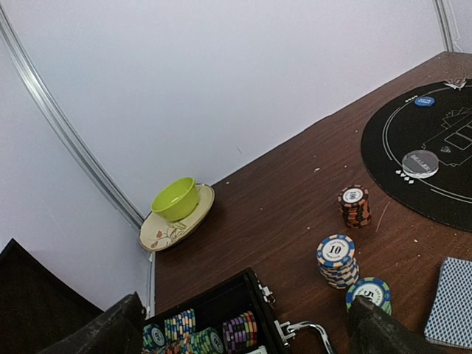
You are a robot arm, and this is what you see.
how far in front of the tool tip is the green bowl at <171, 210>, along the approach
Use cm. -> 34.8
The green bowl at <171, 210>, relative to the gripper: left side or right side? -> left
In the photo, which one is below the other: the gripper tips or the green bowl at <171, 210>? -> the gripper tips
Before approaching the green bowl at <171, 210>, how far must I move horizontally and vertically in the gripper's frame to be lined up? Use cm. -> left 14.5, down 15.6
